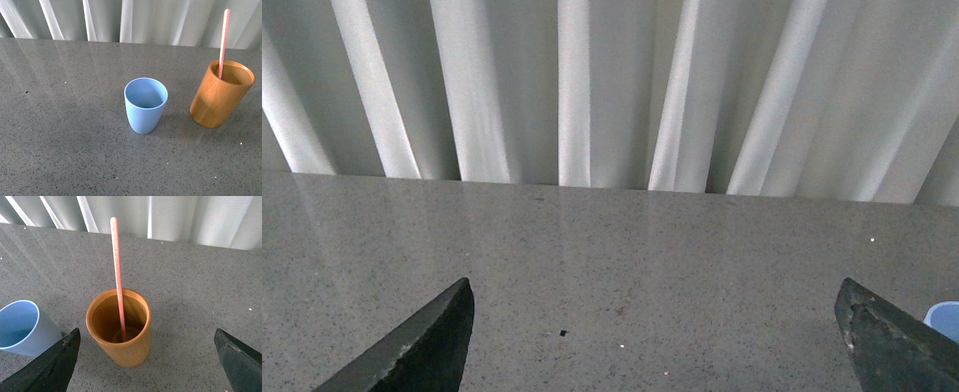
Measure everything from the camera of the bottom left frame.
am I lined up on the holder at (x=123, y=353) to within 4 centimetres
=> No.
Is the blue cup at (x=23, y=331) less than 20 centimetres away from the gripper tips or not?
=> No.
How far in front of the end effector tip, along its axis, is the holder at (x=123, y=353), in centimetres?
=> 6.5
